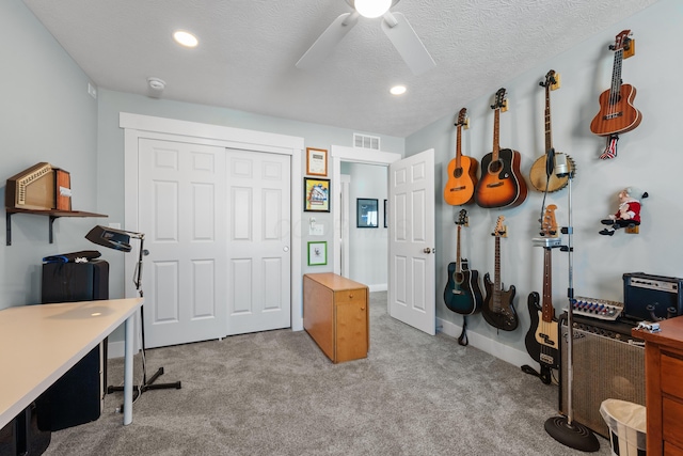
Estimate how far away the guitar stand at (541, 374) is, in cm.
207.3
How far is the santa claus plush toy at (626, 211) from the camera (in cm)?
165.6
